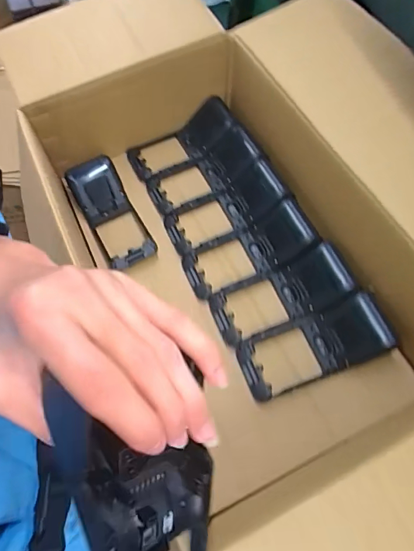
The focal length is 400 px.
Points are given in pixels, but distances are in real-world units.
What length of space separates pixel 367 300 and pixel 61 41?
53.6 centimetres

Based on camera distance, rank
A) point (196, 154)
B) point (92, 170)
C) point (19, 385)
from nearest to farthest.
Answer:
point (19, 385)
point (92, 170)
point (196, 154)

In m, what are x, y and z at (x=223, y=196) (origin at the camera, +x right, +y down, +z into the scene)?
(0.024, -0.122, 0.611)

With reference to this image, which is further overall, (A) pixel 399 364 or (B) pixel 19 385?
(A) pixel 399 364

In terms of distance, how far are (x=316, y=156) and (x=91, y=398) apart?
0.436m

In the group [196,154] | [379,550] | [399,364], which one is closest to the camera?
[379,550]

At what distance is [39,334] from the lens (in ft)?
0.532

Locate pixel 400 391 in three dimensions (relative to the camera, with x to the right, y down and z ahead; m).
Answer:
(0.217, 0.130, 0.486)

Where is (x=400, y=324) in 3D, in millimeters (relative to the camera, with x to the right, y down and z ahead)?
(232, 57, 510)

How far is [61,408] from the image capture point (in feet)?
0.642

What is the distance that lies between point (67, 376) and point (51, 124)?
1.574 feet

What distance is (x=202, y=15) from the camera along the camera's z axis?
524 millimetres

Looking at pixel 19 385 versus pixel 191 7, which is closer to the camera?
pixel 19 385

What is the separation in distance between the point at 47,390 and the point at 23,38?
0.553 meters

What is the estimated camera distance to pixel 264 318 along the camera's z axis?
53.1cm

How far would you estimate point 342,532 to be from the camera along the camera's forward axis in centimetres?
36.7

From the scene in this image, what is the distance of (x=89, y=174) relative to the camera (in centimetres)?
57.5

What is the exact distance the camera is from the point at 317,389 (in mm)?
508

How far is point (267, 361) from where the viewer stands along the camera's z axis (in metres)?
0.517

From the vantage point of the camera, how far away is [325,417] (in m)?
0.491

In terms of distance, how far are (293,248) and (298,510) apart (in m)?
0.297

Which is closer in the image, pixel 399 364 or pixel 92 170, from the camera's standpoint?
pixel 399 364

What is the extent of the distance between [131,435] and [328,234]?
0.453 metres
